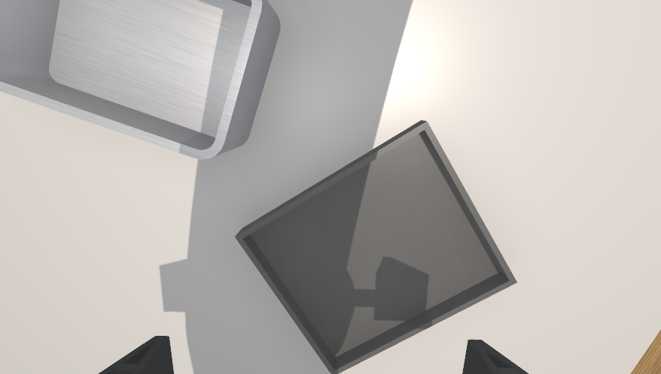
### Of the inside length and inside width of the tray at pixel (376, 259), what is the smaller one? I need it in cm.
12

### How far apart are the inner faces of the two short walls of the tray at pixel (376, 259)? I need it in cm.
14

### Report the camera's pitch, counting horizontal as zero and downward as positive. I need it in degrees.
77

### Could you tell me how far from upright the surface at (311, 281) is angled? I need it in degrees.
90

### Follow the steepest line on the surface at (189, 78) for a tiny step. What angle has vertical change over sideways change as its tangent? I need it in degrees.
0

